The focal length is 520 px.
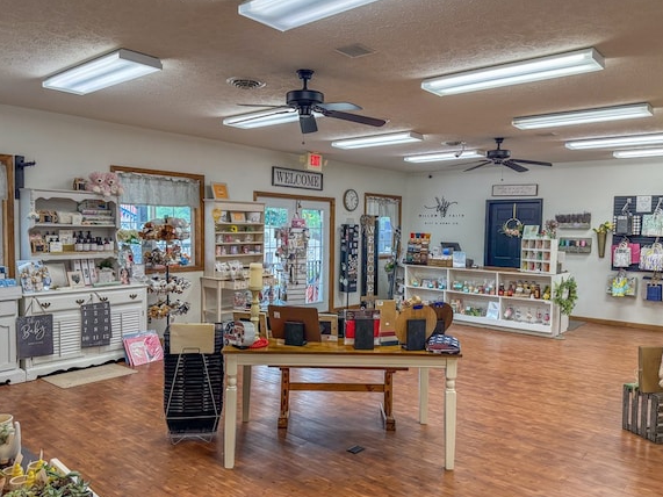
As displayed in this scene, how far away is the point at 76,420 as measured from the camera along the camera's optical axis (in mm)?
4097

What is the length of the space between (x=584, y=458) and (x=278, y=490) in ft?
6.99

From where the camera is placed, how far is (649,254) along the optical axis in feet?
26.7

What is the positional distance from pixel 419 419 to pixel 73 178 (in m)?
4.52

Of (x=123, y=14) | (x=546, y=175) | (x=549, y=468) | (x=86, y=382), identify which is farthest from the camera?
(x=546, y=175)

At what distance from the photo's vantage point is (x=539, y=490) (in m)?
3.12

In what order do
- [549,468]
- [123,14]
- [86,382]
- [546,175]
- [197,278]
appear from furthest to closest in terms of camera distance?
[546,175], [197,278], [86,382], [549,468], [123,14]

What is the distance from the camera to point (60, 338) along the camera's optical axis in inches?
209

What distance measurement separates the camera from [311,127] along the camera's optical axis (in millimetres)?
3951

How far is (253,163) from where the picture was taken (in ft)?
25.7

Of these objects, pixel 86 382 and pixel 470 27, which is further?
pixel 86 382

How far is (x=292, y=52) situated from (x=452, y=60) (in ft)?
3.64

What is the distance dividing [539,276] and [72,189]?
250 inches

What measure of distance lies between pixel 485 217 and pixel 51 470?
9182 millimetres

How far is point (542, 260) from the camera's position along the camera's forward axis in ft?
24.8

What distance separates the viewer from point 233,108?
520 centimetres

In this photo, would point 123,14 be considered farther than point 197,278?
No

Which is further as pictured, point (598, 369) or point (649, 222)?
point (649, 222)

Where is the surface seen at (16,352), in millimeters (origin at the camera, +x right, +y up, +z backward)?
(-3074, -1015, -5018)

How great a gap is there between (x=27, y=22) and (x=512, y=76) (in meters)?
3.16

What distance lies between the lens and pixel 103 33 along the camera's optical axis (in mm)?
3175

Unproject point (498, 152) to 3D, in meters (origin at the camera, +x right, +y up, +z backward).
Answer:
(2.09, 1.20, -6.49)

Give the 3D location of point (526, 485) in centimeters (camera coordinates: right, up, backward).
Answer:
(120, -146, -317)
